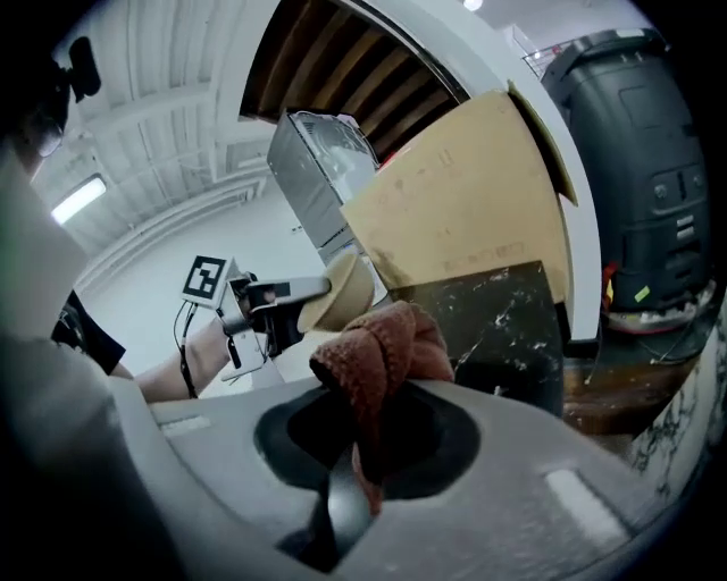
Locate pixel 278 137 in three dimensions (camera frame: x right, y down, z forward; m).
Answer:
(-0.571, -0.971, 0.836)

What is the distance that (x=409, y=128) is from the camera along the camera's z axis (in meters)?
1.455

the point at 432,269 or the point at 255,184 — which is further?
the point at 255,184

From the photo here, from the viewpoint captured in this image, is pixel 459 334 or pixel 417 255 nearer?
pixel 459 334

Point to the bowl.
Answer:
[348,288]

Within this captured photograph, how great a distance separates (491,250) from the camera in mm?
337

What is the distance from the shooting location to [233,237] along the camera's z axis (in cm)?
206.0

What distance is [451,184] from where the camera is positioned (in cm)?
30.6

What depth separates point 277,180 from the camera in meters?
1.103

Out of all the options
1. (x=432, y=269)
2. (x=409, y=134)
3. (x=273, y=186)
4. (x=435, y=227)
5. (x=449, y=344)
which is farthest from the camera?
(x=273, y=186)

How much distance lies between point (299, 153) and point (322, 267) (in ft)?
6.892

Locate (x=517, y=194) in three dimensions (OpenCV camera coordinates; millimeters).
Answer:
(289, -178, 243)

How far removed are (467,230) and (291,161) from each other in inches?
44.03

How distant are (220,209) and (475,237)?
303.6 cm

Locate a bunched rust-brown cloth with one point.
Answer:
(381, 352)

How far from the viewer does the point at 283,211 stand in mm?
2545

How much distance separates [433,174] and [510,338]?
33.8 cm

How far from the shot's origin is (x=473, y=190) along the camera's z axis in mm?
289

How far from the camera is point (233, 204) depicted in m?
2.060
